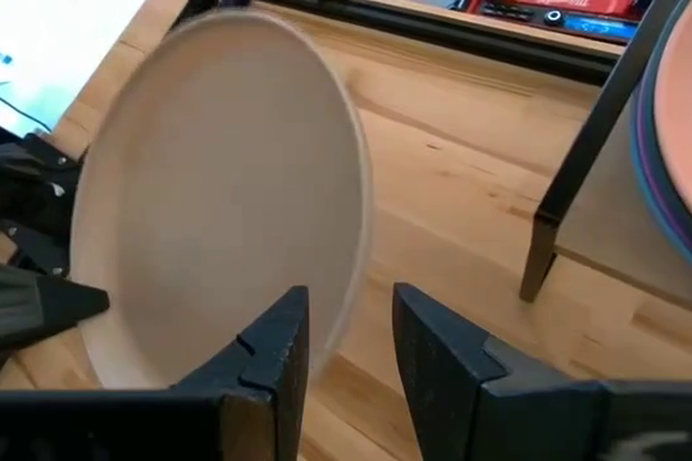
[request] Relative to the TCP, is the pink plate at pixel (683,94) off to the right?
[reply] Yes
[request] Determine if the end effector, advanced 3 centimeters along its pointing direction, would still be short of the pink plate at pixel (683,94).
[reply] Yes
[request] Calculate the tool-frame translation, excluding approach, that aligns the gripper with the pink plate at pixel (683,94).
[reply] 13.6 centimeters right, 4.9 centimeters up
